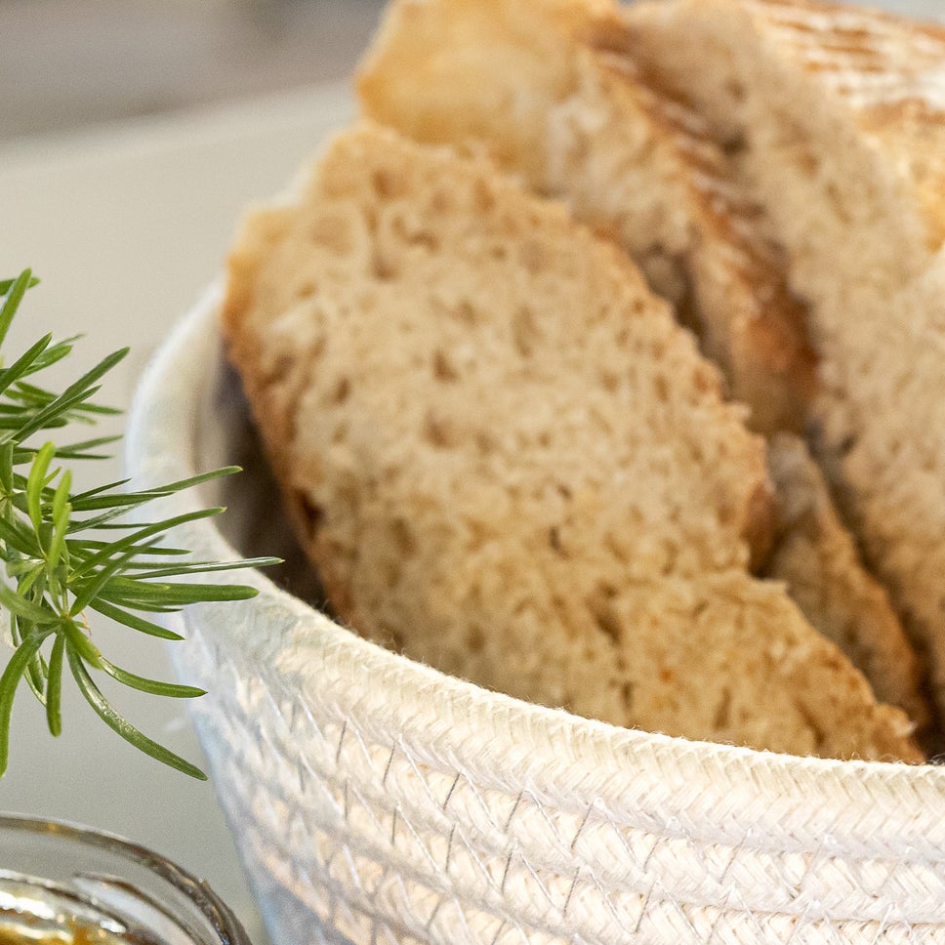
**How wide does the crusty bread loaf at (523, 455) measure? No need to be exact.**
0.07 meters.

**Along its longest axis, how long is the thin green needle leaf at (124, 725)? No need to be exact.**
0.02 meters.

